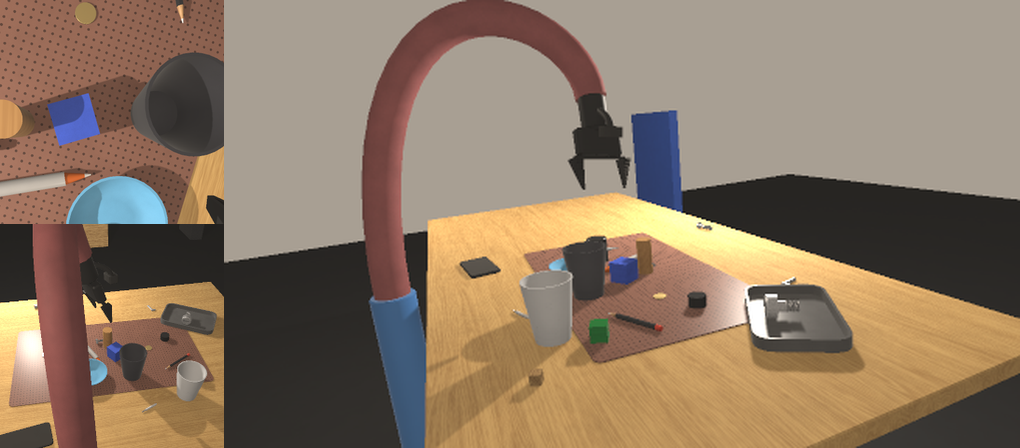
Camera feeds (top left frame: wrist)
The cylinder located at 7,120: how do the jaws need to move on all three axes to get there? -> left: 2.8 inches, then up: 0.4 inches, then forward: 4.7 inches
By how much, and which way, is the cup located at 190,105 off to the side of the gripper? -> right: 4.4 inches
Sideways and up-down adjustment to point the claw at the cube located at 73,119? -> left: 0.7 inches, then up: 0.1 inches
